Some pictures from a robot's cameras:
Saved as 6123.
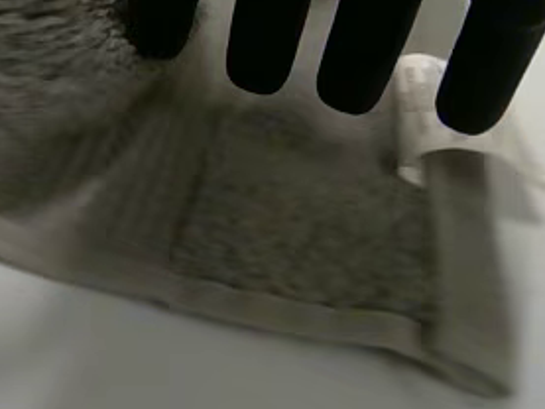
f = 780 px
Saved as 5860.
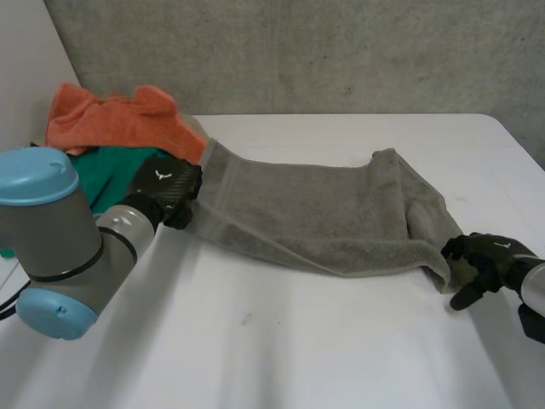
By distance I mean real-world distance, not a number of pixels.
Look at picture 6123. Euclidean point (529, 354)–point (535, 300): 1.7 cm.
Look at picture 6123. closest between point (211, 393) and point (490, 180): Point (211, 393).
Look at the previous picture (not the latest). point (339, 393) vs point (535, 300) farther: Point (535, 300).
